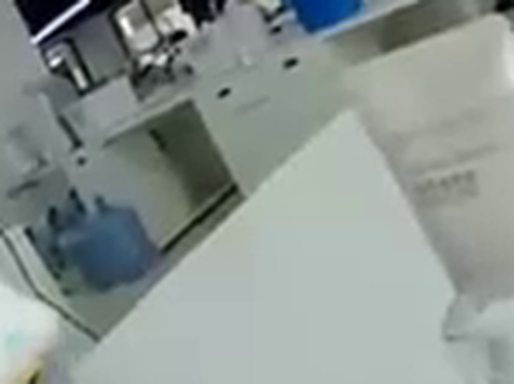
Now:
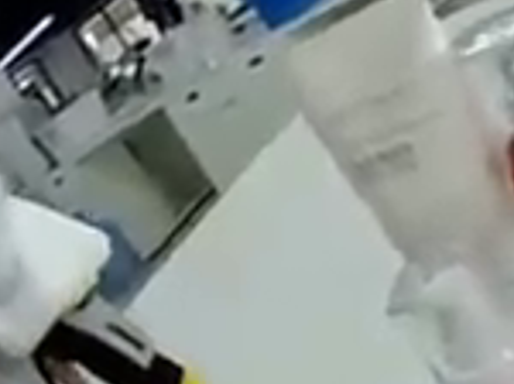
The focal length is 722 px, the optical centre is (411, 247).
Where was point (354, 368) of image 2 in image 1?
[379, 380]
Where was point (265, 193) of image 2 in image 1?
[293, 198]
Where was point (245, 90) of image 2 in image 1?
[277, 91]
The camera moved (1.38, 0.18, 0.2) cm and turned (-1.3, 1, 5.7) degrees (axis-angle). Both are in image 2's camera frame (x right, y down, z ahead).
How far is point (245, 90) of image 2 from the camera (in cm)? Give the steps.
Match in image 1: (277, 91)
Lens distortion: too large to triangulate
Depth by eye ≈ 292.5 cm
